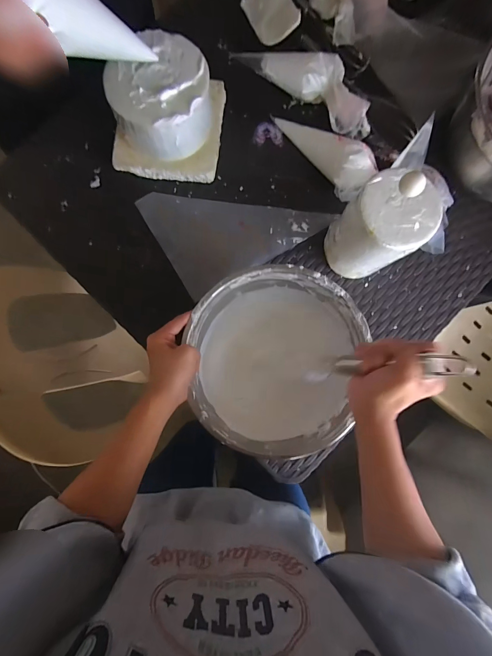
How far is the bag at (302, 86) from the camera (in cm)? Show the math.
Edge pixels: (241, 53), (363, 139)
Real size ≈ 24.6 cm
Size in pixels = √((363 - 241)² + (139 - 53)²) = 149 px
Focal length ≈ 310 px
Depth = focal length × real size / size in pixels = 310 × 24.6 / 149 = 51.2 cm
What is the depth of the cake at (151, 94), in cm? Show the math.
Edge pixels: (160, 29), (160, 160)
Real size ≈ 19.5 cm
Size in pixels = 160 - 29 = 131 px
Depth = focal length × real size / size in pixels = 310 × 19.5 / 131 = 46.1 cm
